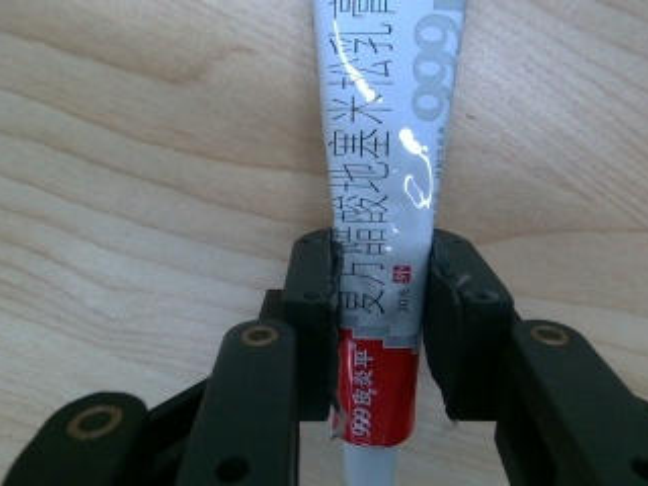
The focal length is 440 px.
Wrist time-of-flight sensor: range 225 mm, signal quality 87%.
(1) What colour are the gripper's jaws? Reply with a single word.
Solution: Black
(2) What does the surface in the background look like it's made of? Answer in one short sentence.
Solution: It looks like light wood or a wood-grain laminate.
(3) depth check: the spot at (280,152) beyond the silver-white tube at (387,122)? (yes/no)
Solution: Yes
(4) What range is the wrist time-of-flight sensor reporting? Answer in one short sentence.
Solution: The sensor reports a range of 225 mm.
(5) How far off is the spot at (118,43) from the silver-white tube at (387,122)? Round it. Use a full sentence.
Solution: The straight-line distance between the silver-white tube at (387,122) and the spot at (118,43) is 6 cm.
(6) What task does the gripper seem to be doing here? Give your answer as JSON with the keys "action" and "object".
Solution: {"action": "gripping", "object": "tube of cream"}
